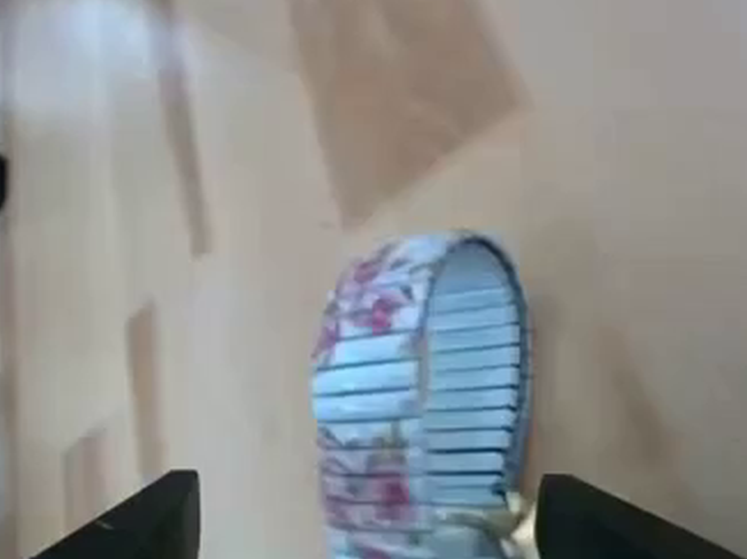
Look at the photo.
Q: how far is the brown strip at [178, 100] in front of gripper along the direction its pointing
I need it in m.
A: 0.151 m in the pointing direction.
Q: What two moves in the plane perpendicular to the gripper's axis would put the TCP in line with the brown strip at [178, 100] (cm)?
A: Shift 4.9 cm to the left and 5.5 cm up.
